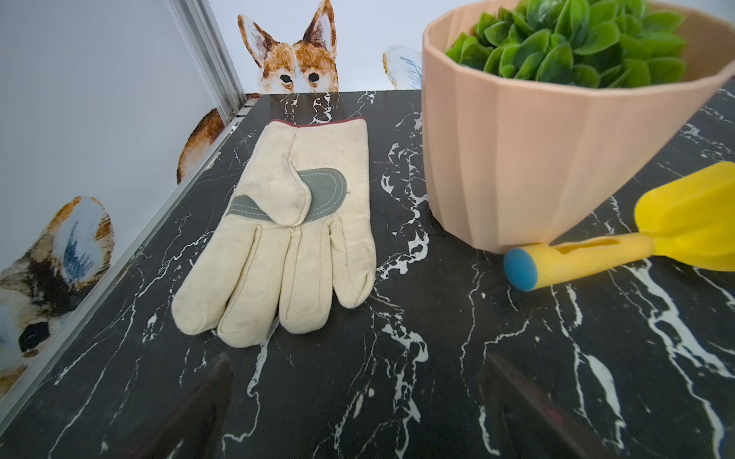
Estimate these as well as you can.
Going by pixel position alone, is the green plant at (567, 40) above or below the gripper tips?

above

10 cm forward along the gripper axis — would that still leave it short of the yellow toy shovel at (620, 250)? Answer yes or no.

no

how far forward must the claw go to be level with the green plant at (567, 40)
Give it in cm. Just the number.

9.8

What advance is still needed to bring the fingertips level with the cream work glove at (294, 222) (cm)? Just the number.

12.9

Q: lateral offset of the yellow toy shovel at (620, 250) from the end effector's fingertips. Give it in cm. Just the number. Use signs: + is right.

16.8

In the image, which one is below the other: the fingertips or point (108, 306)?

the fingertips

